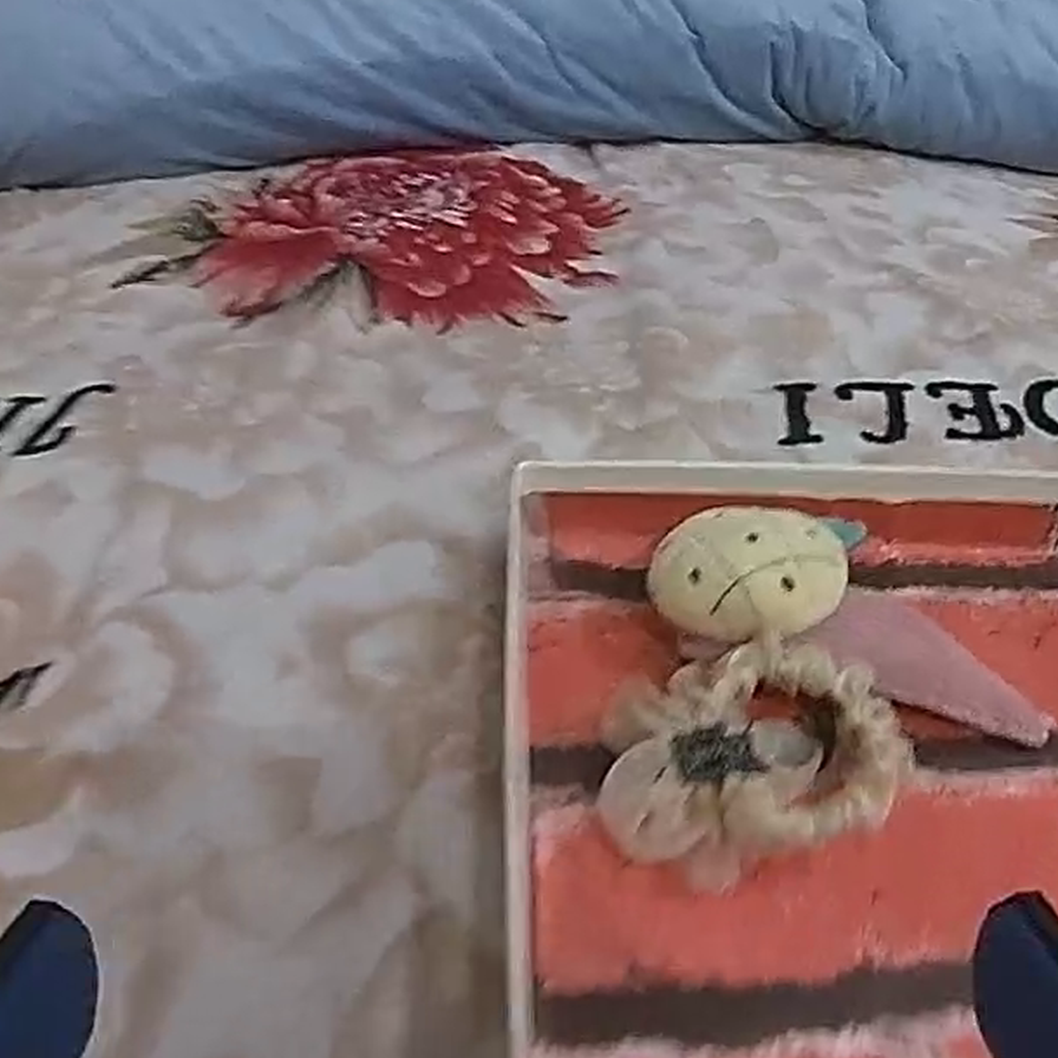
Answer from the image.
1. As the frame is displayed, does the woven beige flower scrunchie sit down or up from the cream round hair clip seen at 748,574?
Down.
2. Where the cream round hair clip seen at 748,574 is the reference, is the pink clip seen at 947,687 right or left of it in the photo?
Right.
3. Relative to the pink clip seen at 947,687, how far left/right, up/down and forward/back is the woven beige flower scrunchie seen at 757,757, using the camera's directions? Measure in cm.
Left 6.3 centimeters; down 1.6 centimeters; back 2.0 centimeters.
